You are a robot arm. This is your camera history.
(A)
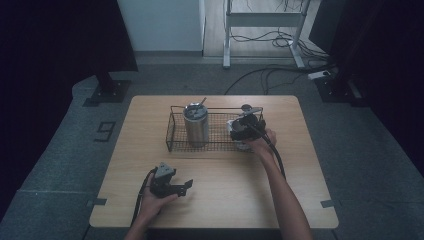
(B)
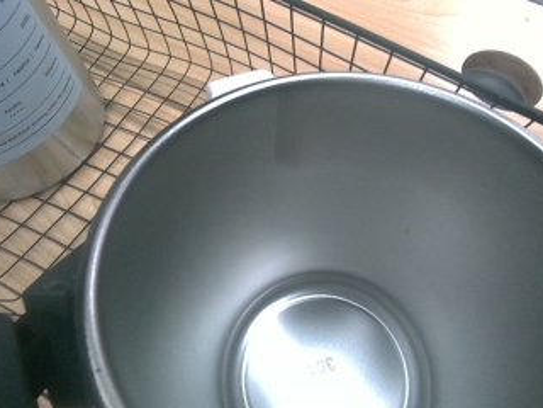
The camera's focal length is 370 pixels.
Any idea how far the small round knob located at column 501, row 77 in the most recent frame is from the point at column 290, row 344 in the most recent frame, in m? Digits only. 0.220
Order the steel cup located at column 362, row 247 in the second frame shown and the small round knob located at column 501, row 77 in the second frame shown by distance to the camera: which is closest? steel cup
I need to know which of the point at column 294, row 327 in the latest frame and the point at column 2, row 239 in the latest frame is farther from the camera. point at column 2, row 239 in the latest frame
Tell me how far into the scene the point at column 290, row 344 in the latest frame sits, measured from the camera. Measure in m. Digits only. 0.125
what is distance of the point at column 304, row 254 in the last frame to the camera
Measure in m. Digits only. 0.127
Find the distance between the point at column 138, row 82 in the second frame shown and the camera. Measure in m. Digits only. 0.214
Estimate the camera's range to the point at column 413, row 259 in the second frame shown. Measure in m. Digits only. 0.109
